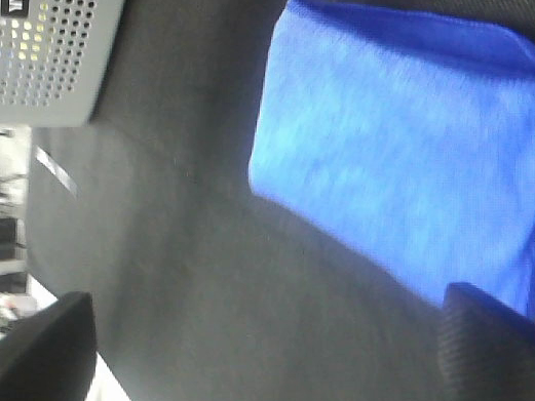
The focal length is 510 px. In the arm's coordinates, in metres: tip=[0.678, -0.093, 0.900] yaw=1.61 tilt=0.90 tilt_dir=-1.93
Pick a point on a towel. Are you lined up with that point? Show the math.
Towel: pixel (425, 136)
Where the gripper would land, going straight down: (488, 262)
Error right in the image ~ -0.027 m
Error up in the image ~ 0.049 m
Image right, in the arm's axes = (cos(yaw), sin(yaw)) = (cos(1.61), sin(1.61)) = (-0.039, 0.999)
Image up, in the arm's axes = (-sin(yaw), cos(yaw)) = (-0.999, -0.039)
Move = error right * image right + error up * image up = -0.027 * (-0.039, 0.999) + 0.049 * (-0.999, -0.039) = (-0.048, -0.029) m
Target = tip + move = (0.678, -0.093) + (-0.048, -0.029) = (0.630, -0.122) m
Distance to move = sqrt((-0.048)**2 + (-0.029)**2) = 0.056 m
Lined up (within 0.02 m)? 0.056 >= 0.02, so no
